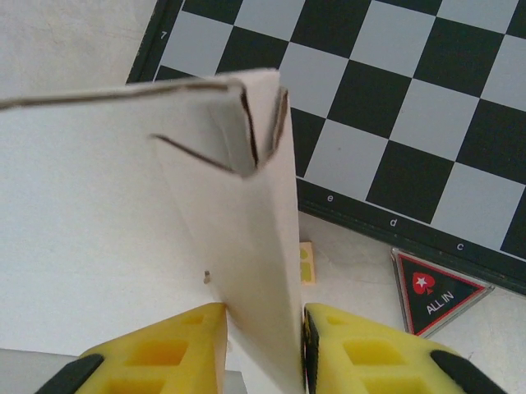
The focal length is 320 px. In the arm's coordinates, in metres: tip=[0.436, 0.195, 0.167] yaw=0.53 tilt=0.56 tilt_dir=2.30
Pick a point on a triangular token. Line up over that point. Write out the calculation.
Triangular token: pixel (437, 293)
Where the gripper would land: (264, 319)
Offset right in the image: about 0.101 m
Offset up in the image: about -0.020 m (measured in the arm's xy plane; from this camera angle, the point appears above the landing spot)
Image right, in the arm's axes = (cos(yaw), sin(yaw)) = (cos(0.53), sin(0.53)) = (0.863, 0.506)
Image up, in the arm's axes = (-sin(yaw), cos(yaw)) = (-0.506, 0.863)
Move = offset right * image right + offset up * image up = 0.101 * (0.863, 0.506) + (-0.020) * (-0.506, 0.863) = (0.097, 0.034) m
Target = tip + move = (0.436, 0.195) + (0.097, 0.034) = (0.533, 0.229) m
Length of the move = sqrt(0.097^2 + 0.034^2) = 0.103 m
Lined up before moving (within 0.02 m)? 0.103 >= 0.02, so no
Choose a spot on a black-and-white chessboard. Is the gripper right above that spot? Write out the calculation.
Black-and-white chessboard: pixel (408, 88)
Where the gripper would land: (264, 319)
Offset right in the image: about 0.076 m
Offset up in the image: about 0.108 m
Image right, in the arm's axes = (cos(yaw), sin(yaw)) = (cos(0.53), sin(0.53)) = (0.863, 0.506)
Image up, in the arm's axes = (-sin(yaw), cos(yaw)) = (-0.506, 0.863)
Move = offset right * image right + offset up * image up = 0.076 * (0.863, 0.506) + 0.108 * (-0.506, 0.863) = (0.011, 0.132) m
Target = tip + move = (0.436, 0.195) + (0.011, 0.132) = (0.447, 0.327) m
Length of the move = sqrt(0.011^2 + 0.132^2) = 0.132 m
Lined up (within 0.02 m)? 0.132 >= 0.02, so no
